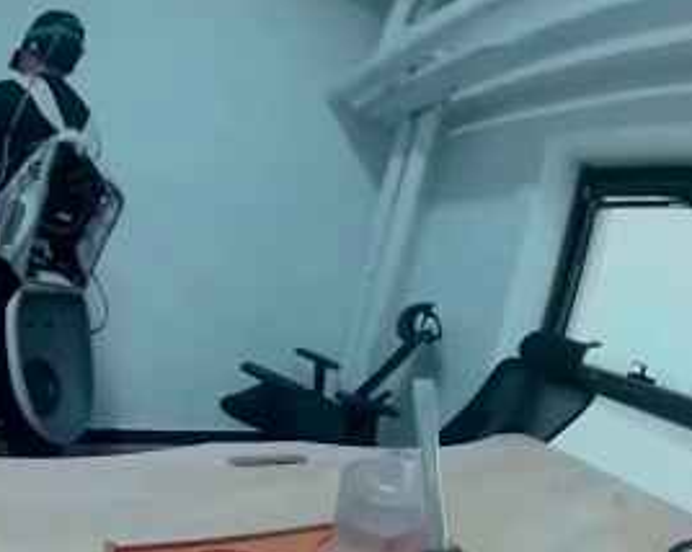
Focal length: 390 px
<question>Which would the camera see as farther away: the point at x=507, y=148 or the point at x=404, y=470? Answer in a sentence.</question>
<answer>Of the pair the point at x=507, y=148 and the point at x=404, y=470, the one farther out is the point at x=507, y=148.</answer>
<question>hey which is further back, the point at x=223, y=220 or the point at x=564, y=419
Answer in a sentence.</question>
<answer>Given the point at x=223, y=220 and the point at x=564, y=419, the farther one from the lens is the point at x=223, y=220.</answer>
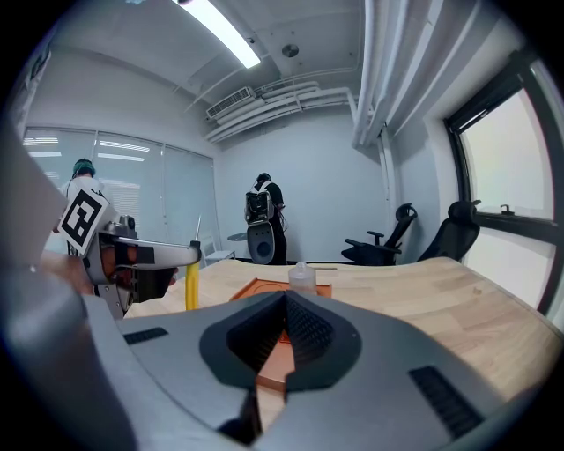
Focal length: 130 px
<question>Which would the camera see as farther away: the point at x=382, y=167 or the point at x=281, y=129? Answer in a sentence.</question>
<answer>Of the pair the point at x=382, y=167 and the point at x=281, y=129, the one farther out is the point at x=281, y=129.</answer>
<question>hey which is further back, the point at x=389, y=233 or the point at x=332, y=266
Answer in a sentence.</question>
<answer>Given the point at x=389, y=233 and the point at x=332, y=266, the farther one from the lens is the point at x=389, y=233.</answer>
